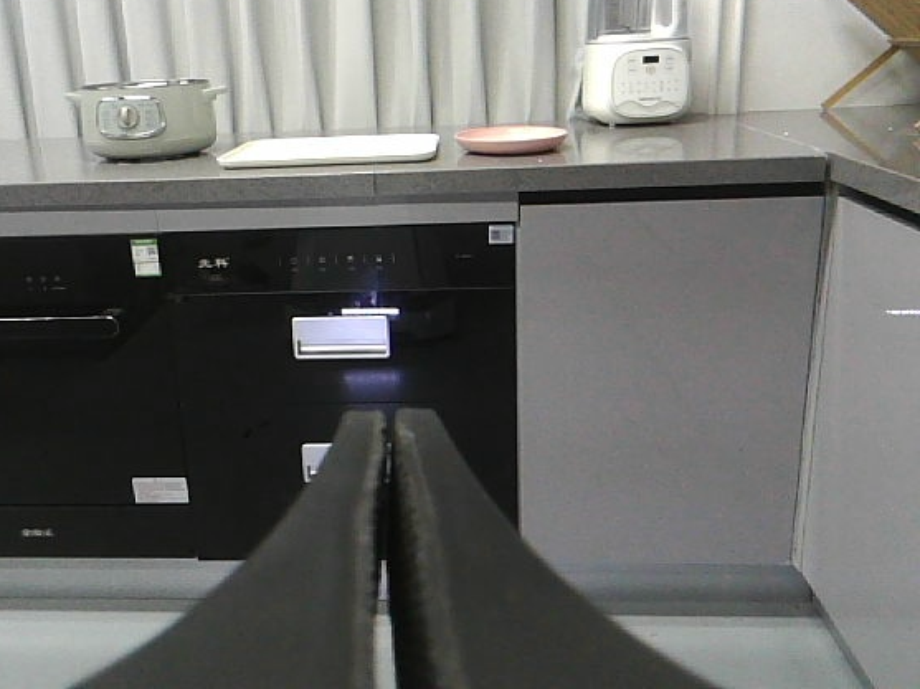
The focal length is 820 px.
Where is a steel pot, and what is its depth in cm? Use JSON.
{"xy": [132, 119], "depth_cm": 145.6}
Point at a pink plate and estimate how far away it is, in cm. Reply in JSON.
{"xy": [484, 144], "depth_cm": 136.3}
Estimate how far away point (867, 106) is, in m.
1.755
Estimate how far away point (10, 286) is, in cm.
139.2
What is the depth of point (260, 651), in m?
0.062
